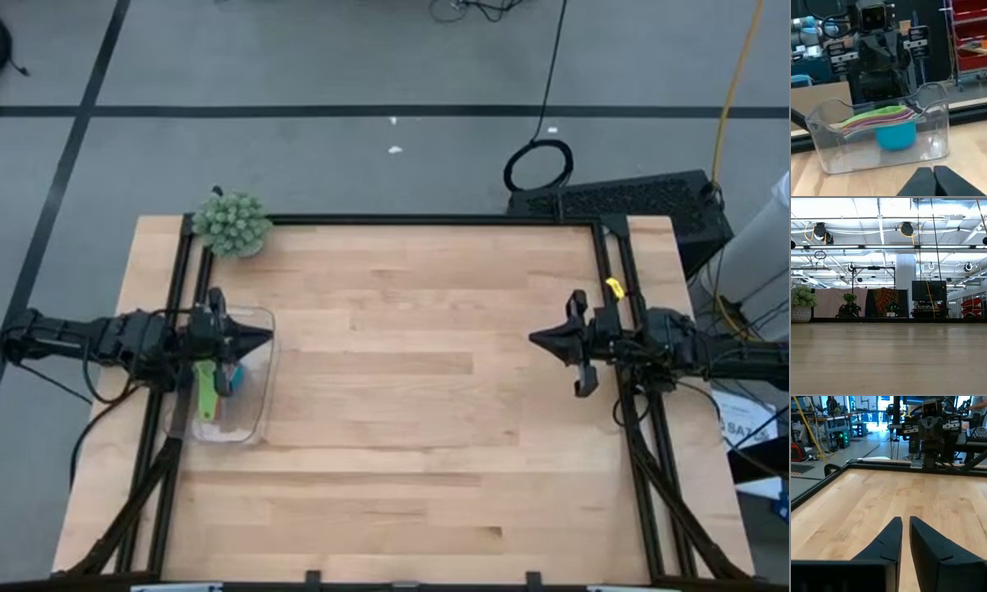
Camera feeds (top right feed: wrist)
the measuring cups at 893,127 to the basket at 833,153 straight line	11 cm.
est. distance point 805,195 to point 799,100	165 cm.
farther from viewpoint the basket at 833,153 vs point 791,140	Point 791,140.
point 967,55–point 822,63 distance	172 cm.
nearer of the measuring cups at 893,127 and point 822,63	The measuring cups at 893,127.
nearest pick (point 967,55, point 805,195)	Point 805,195.
